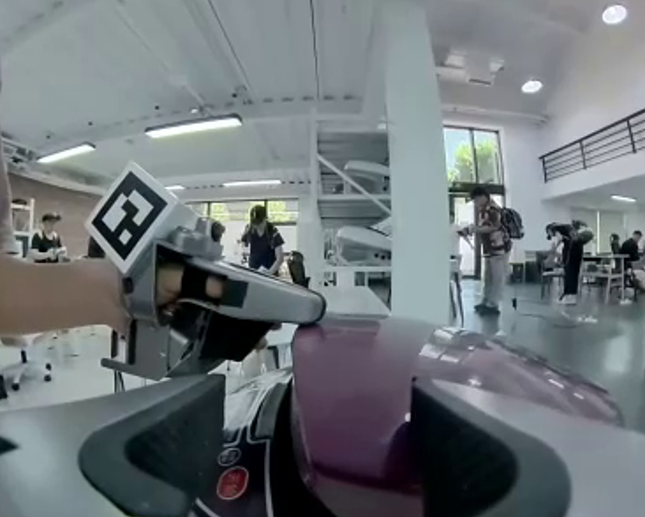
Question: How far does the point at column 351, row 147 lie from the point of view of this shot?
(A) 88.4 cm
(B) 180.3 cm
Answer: (B)

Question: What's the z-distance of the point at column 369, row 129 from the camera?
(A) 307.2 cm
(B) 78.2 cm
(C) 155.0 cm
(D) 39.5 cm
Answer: (C)

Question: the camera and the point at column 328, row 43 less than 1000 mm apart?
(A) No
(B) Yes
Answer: (A)

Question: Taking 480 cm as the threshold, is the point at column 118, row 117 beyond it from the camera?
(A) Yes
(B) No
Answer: (B)

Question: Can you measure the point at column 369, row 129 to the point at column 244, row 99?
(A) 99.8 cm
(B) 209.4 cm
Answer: (B)

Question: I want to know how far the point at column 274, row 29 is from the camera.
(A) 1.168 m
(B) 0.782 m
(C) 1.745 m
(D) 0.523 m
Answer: (C)

